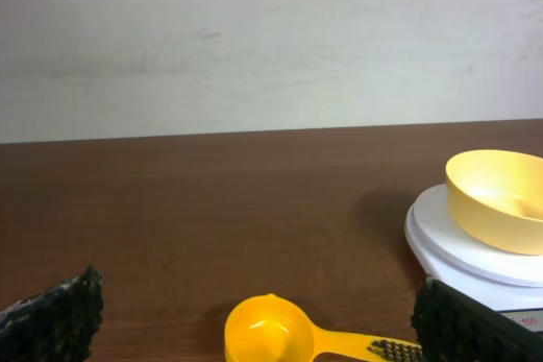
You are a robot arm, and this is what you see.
From where the fingers are now, what move reaches the small yellow scoop near (271, 334)? Give all three directions. In centimeters, please. Reply in plain English. Answer: Move the gripper 1 cm to the right, 15 cm down and 11 cm forward.
How far should you strafe to line up with the white scale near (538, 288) in centimeters? Reply in plain English. Answer: That's 22 cm to the right.
How far is the white scale in front of your fingers, counting only the direction they point in centimeters? Reply in plain English. Answer: 13 cm in the pointing direction.
Along the direction of approach, how far does the yellow bowl near (521, 200) lie ahead of the tips in centimeters? Reply in plain English. Answer: 22 cm ahead.
Which direction and how far sideways to align the fingertips with the yellow bowl near (521, 200) in centimeters? Reply in plain English. Answer: 26 cm to the right, more or less.
